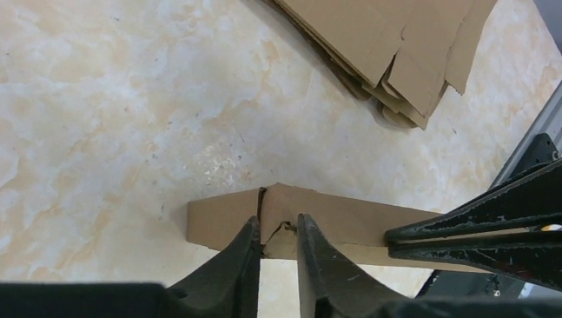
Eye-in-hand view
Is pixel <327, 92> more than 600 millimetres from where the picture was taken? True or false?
false
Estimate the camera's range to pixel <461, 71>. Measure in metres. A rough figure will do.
0.42 metres
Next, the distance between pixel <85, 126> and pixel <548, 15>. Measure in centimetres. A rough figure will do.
68 centimetres
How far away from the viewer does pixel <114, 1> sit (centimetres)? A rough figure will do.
28 centimetres
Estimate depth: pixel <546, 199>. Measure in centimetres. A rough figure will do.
11 centimetres
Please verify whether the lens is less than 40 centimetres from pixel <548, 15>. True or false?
false
